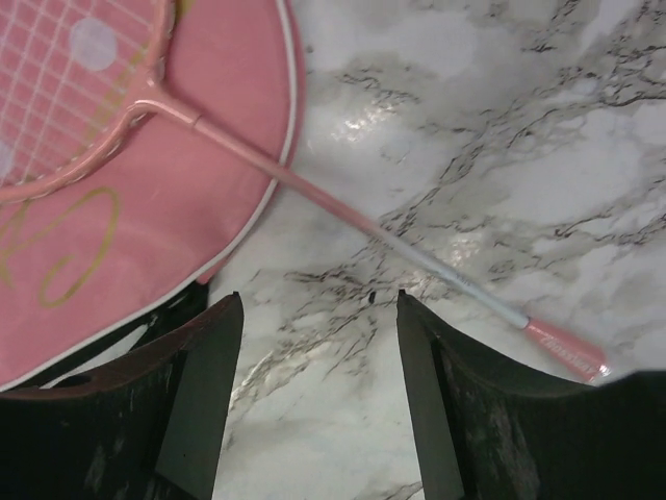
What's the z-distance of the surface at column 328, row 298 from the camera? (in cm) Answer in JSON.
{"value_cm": 22.1}
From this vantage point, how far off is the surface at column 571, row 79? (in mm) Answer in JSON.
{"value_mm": 202}
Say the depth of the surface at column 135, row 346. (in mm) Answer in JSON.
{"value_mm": 216}
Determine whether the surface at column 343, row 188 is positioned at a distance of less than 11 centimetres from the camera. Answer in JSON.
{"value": false}
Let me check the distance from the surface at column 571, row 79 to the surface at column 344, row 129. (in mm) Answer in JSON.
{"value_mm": 116}
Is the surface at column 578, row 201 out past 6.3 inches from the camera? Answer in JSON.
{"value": true}
